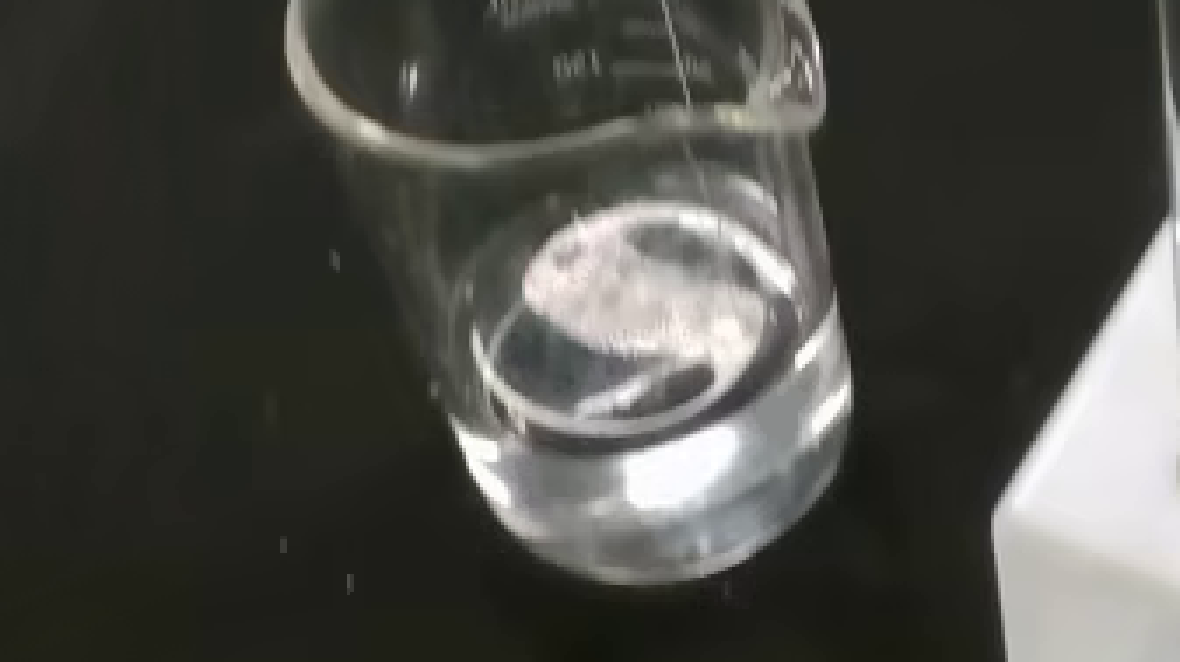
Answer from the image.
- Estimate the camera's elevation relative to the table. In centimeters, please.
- About 28.4 cm.
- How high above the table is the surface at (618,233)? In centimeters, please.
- About 6.8 cm.
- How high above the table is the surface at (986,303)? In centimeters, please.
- About 0.0 cm.
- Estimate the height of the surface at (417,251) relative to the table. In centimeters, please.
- About 7.1 cm.
